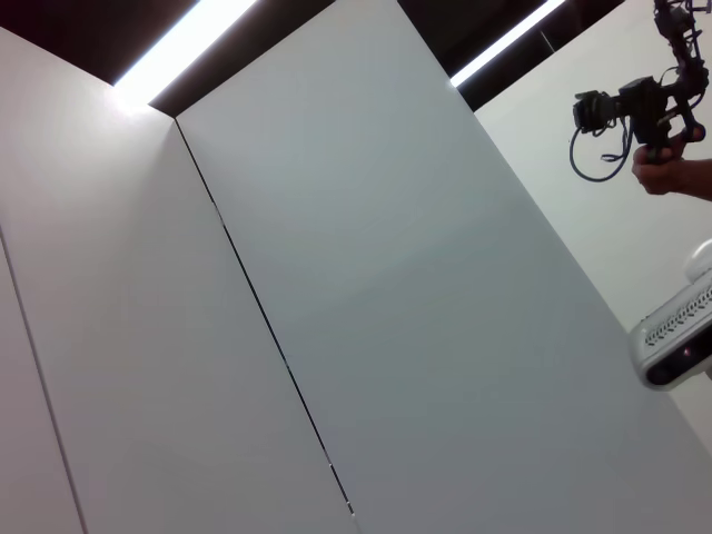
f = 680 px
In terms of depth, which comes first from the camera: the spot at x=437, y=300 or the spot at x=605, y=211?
Weighing the spot at x=437, y=300 against the spot at x=605, y=211 for camera distance, the nearer is the spot at x=437, y=300.
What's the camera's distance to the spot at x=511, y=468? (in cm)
The camera sees the spot at x=511, y=468 at a depth of 82.3 cm.
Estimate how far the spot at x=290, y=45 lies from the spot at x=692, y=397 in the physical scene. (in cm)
The actual distance between the spot at x=692, y=397 and the spot at x=290, y=45 is close to 151.6 cm.
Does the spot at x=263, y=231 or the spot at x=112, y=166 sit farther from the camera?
Ranking the spot at x=263, y=231 and the spot at x=112, y=166 by depth, the farther comes out as the spot at x=263, y=231.
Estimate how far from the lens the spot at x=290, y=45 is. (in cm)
The z-distance from the camera to the spot at x=290, y=45 is 110.7 cm.
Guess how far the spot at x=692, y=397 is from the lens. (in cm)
Relative to the camera, the spot at x=692, y=397 sits at a depth of 191.8 cm.
